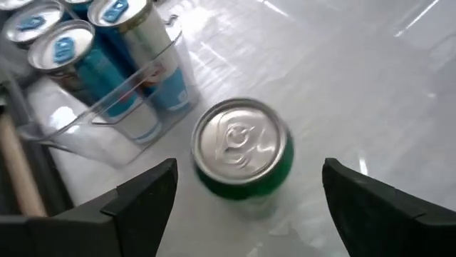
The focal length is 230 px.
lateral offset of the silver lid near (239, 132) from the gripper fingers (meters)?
0.004 m left.
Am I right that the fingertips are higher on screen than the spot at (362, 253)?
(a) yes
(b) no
(a)
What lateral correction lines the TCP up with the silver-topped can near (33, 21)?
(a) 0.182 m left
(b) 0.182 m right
(a)
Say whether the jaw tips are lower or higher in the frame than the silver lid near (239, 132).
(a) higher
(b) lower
(b)
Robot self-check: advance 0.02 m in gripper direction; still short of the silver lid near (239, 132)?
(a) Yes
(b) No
(a)
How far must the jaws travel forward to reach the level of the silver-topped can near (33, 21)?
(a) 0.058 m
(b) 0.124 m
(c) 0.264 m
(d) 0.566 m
(b)
